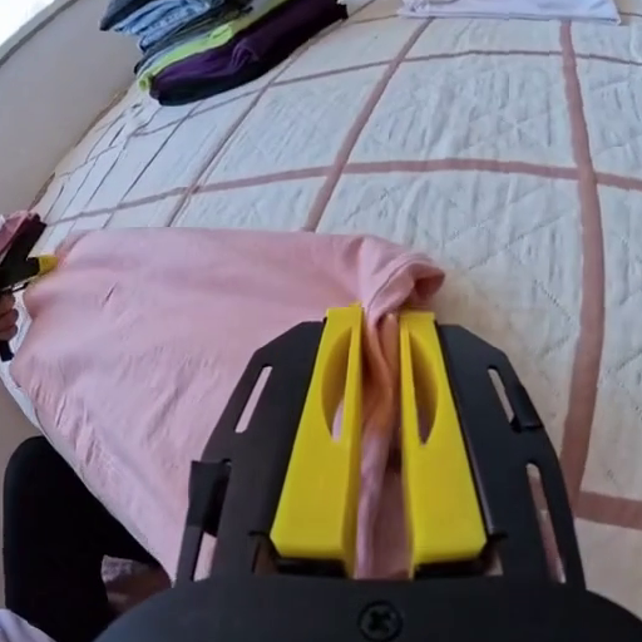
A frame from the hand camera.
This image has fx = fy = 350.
Pixel x=361, y=67 vs pixel x=596, y=324, which is nearer the lens?
pixel x=596, y=324
how far away is pixel x=517, y=131 from the camera in this shot
Answer in cm.
20.5cm
Estimate the camera's range to pixel x=270, y=455. Answer in cm.
7.5cm
